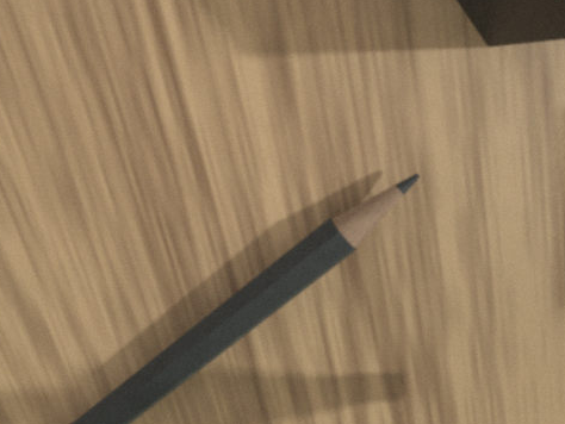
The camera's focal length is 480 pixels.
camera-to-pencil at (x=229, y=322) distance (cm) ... 11.0
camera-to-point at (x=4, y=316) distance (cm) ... 11.9
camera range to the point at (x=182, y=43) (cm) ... 10.1
